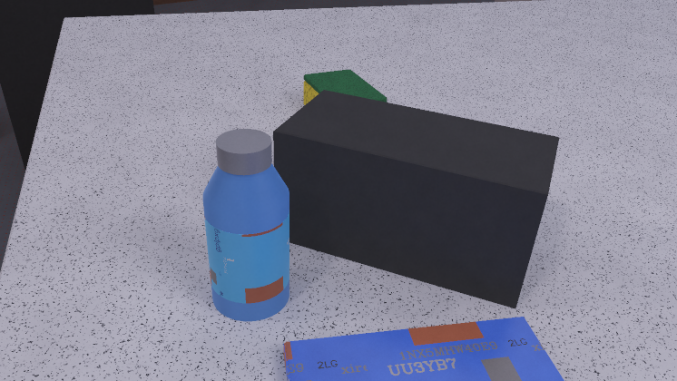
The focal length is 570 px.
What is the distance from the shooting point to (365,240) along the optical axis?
15.33 inches

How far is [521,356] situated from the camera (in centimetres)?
32.1

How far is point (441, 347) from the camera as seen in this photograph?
0.324 m

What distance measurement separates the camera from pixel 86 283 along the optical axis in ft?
1.220

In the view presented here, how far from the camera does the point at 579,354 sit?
338 mm

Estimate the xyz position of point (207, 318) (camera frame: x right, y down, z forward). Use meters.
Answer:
(-0.080, 0.078, 0.350)

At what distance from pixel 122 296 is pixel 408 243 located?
186 mm

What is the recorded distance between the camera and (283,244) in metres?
0.335

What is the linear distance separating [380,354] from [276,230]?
90mm

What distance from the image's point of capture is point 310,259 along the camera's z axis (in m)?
0.403

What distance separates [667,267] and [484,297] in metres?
0.150

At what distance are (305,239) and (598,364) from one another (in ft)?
0.666

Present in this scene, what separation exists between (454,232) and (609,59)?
59.9 cm

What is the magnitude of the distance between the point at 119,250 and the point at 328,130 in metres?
0.170

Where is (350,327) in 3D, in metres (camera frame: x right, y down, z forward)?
(0.007, 0.083, 0.349)

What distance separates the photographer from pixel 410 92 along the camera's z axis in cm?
67.7

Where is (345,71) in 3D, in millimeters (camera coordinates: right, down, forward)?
(7, -131, 629)

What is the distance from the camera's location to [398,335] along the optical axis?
0.331m
